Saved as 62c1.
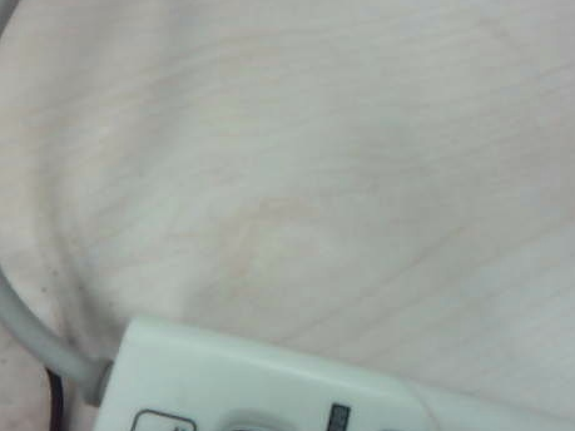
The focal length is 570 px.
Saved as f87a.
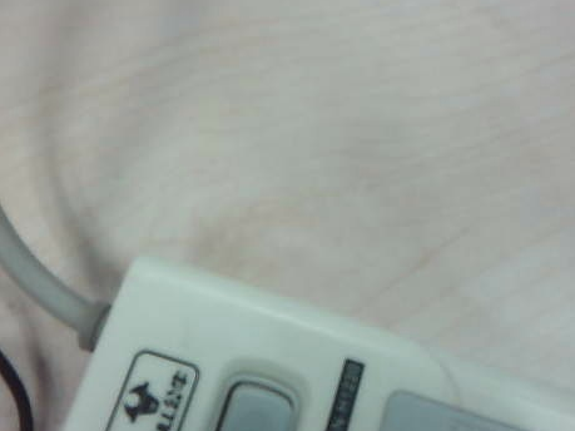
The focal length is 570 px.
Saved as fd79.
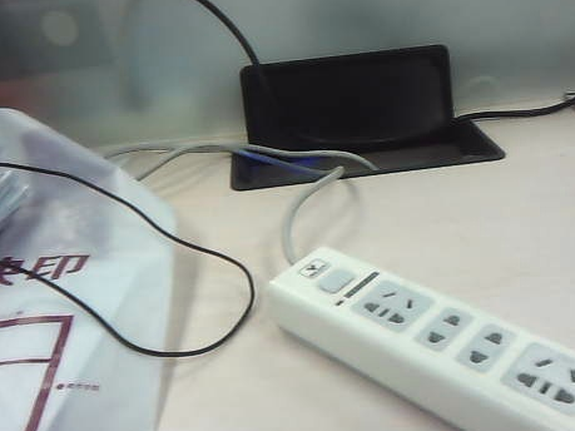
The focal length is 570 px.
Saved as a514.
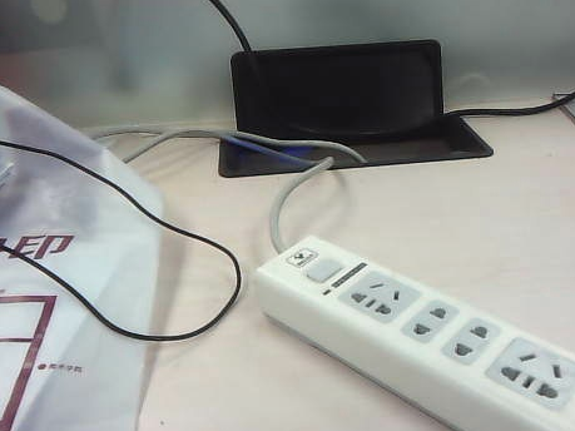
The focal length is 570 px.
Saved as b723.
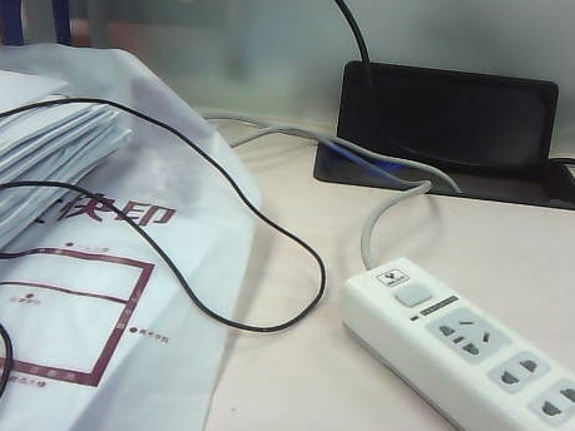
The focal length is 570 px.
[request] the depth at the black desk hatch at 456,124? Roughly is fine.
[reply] 60 centimetres
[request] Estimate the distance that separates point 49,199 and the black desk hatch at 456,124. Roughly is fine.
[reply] 41 centimetres
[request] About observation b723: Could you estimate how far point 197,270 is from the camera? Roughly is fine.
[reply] 35 centimetres
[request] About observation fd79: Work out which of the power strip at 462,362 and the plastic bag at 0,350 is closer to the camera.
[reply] the power strip
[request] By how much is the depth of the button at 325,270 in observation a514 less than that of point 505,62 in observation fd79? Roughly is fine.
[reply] 31 centimetres
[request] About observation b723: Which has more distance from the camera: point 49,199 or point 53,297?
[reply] point 49,199
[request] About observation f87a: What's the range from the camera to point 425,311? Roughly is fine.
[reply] 14 centimetres
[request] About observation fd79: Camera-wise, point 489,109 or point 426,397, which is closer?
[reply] point 426,397
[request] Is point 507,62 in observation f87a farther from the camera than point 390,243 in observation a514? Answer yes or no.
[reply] no
